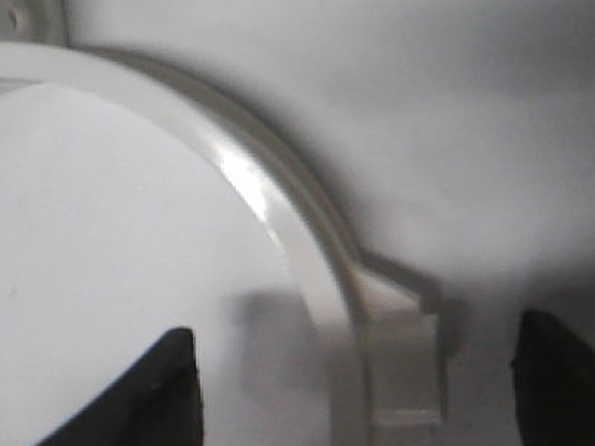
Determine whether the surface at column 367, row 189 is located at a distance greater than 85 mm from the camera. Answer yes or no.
yes

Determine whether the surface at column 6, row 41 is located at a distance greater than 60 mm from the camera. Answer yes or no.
yes

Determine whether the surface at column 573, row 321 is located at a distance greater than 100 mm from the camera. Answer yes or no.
yes

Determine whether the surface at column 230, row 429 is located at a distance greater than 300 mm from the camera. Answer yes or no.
no

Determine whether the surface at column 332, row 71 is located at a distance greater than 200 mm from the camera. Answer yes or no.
no

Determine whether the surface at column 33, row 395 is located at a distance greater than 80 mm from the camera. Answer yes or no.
yes

